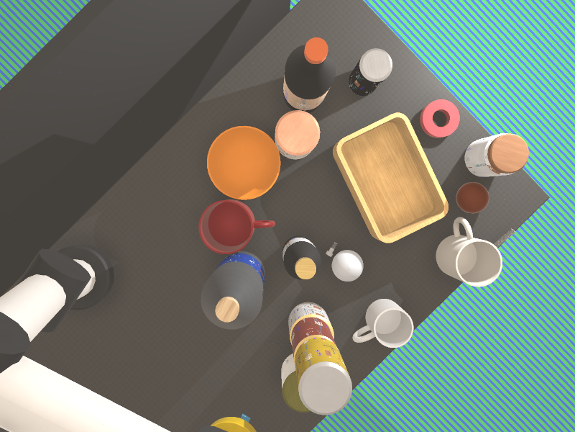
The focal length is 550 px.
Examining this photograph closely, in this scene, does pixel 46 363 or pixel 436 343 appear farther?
pixel 436 343

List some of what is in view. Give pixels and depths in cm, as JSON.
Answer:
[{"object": "bin", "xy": [390, 178], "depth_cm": 100.7}, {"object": "bottle", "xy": [308, 75], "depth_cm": 77.1}, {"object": "can", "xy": [297, 134], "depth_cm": 89.3}]

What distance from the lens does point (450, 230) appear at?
1.017m

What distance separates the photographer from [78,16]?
0.697 meters

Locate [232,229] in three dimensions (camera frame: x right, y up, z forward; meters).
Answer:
(-0.101, -0.024, 1.002)

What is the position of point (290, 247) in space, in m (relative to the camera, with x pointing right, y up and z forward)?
(0.005, -0.050, 0.870)

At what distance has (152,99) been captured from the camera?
1.144 metres

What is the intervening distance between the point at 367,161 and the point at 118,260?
1.618ft

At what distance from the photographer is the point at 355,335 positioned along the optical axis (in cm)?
97.7

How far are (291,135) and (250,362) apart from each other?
0.429m

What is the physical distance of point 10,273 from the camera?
1.367 meters

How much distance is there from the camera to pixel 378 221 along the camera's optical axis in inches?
39.74

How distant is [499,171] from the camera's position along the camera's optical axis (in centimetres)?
89.8

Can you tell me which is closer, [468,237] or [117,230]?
[468,237]

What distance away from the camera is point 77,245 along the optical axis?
3.210 feet

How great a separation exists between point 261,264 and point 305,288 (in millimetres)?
95

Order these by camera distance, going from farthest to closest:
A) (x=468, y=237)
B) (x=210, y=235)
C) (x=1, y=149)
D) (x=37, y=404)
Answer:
(x=210, y=235) > (x=468, y=237) > (x=1, y=149) > (x=37, y=404)

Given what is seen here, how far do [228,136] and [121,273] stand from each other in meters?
0.319
